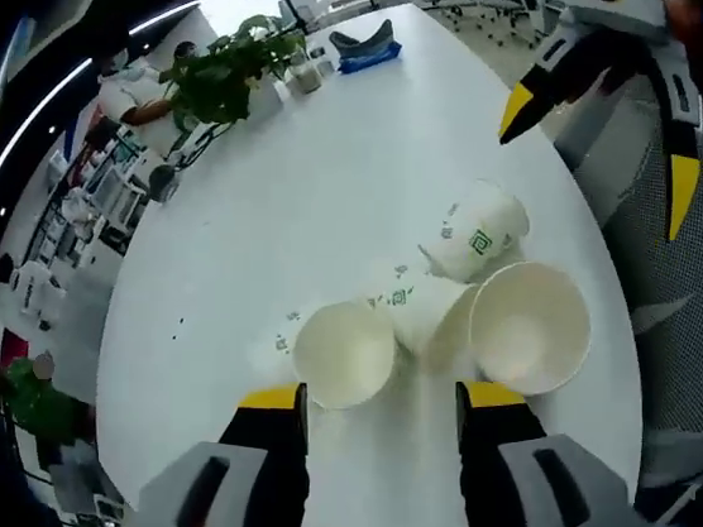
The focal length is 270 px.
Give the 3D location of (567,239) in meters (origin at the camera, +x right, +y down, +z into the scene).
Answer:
(0.217, -0.024, 0.206)

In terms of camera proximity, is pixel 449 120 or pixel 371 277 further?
pixel 449 120

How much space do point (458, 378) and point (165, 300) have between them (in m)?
0.524

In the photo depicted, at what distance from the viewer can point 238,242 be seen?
405 millimetres

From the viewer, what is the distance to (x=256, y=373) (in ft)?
0.925

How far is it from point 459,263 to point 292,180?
31.7 centimetres

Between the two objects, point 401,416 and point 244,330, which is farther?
point 244,330

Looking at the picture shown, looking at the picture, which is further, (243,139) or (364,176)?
(243,139)

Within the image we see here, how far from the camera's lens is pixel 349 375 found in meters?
0.161

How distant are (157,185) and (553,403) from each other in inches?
39.67

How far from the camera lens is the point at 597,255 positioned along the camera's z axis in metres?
0.183

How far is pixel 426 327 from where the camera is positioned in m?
0.171

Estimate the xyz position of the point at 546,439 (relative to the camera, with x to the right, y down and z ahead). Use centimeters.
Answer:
(5.5, 5.2, 4.9)

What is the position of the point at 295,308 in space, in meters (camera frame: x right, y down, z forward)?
(-0.065, 0.052, 0.300)

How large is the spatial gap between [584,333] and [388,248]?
0.697ft

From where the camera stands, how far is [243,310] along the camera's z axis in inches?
13.11

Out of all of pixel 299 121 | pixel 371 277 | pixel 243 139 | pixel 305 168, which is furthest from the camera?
pixel 243 139

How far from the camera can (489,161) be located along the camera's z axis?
0.934 feet

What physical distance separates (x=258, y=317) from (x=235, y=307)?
0.049 m

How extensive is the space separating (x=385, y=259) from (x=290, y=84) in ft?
2.048

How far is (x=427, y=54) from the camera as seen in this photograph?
0.495 metres

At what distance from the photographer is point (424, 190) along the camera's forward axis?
0.996 feet

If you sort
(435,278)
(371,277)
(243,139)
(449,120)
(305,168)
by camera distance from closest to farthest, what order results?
(435,278), (371,277), (449,120), (305,168), (243,139)
